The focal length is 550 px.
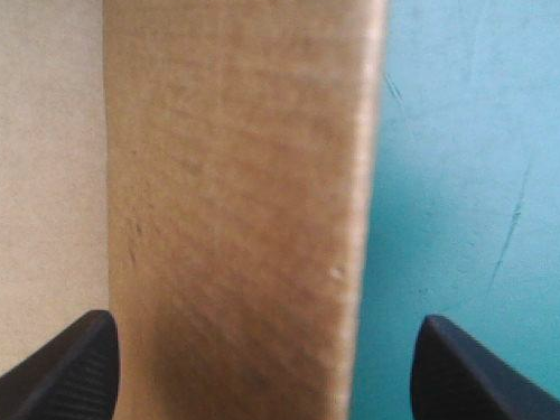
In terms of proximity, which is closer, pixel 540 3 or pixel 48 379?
pixel 48 379

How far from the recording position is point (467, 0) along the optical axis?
0.163m

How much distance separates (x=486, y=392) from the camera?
0.089 m

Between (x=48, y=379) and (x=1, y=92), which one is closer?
(x=48, y=379)

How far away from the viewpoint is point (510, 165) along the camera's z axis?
0.563ft

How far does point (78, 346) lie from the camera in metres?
0.098

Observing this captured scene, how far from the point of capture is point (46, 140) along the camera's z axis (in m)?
0.179

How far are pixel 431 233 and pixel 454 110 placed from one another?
0.039 meters

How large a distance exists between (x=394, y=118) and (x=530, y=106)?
0.128 feet

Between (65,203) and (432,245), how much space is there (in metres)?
0.121

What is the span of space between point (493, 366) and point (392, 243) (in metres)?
0.083

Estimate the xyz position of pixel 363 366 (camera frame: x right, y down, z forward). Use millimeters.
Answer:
(28, 53, 188)

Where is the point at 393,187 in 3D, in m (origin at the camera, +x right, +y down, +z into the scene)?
(0.036, -0.007, 0.176)

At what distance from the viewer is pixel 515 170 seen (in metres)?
0.172

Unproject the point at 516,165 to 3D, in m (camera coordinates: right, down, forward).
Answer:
(0.072, -0.014, 0.171)

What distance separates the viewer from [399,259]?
18.0cm

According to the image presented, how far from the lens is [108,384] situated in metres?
0.114

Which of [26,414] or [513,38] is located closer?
[26,414]

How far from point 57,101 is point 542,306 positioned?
16.8 centimetres

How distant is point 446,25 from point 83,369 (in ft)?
0.443

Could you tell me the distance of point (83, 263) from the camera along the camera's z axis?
0.613 feet
